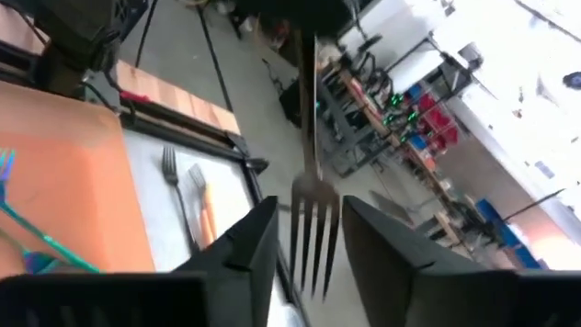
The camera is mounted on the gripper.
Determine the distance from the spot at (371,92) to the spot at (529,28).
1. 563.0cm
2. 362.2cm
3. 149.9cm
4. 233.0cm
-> 4.
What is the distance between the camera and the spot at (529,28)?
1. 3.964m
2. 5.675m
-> 1.
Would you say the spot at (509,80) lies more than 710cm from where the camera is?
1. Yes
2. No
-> 2.
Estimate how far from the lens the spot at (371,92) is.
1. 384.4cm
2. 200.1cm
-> 1.
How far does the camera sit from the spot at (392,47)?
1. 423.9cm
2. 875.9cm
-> 1.
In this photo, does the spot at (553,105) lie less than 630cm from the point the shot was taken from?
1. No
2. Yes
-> 2.
